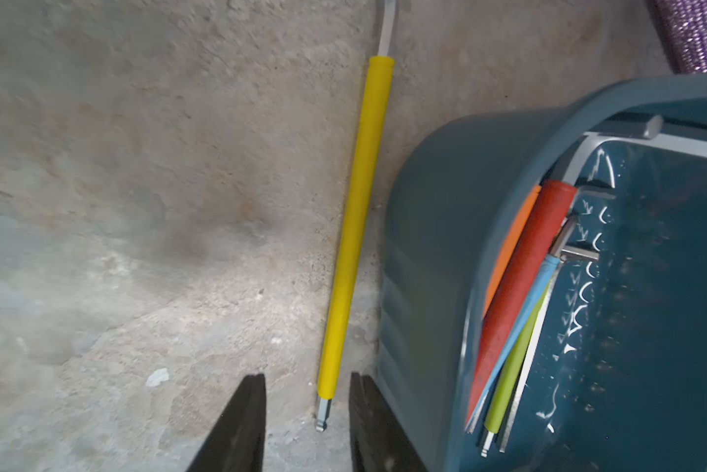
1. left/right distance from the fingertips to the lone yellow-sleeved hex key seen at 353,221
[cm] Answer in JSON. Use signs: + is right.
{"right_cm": 1.5}
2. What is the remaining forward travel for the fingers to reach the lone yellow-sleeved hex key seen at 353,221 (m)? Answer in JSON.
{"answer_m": 0.049}
